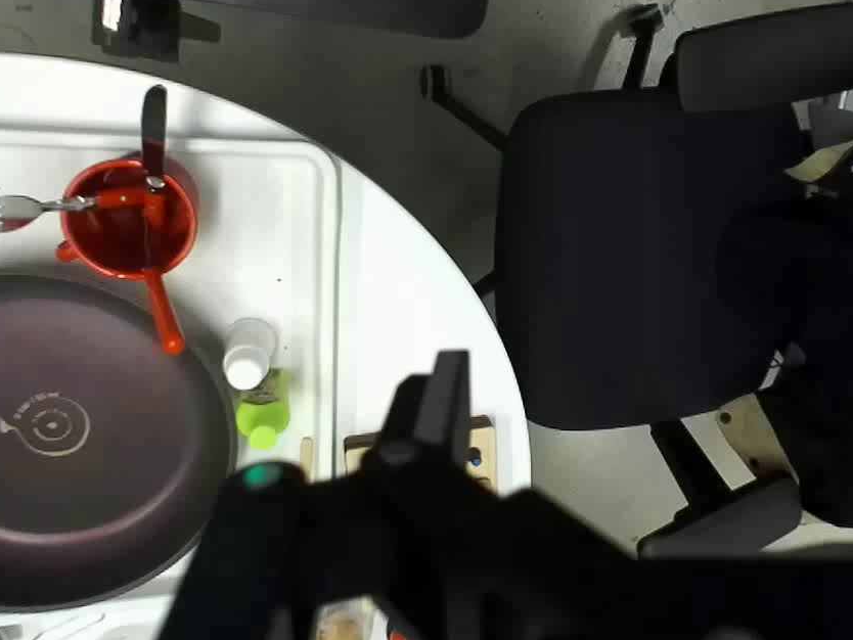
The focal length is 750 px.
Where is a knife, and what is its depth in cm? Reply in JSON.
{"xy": [152, 122], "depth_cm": 48.9}
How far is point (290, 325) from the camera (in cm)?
68.4
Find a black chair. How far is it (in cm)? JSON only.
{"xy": [631, 260], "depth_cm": 101.8}
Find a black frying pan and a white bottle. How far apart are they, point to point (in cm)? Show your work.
Black frying pan: at (48, 433), depth ~ 64.9 cm
White bottle: at (250, 357), depth ~ 61.6 cm
Offset in the image plane ~ 19.9 cm
Depth offset = 64.9 - 61.6 = 3.3 cm
Total distance = sqrt(offset in the image plane**2 + depth offset**2) = sqrt(19.9**2 + 3.3**2) = 20.2 cm
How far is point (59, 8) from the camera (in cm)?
117.9
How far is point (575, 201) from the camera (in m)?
0.975
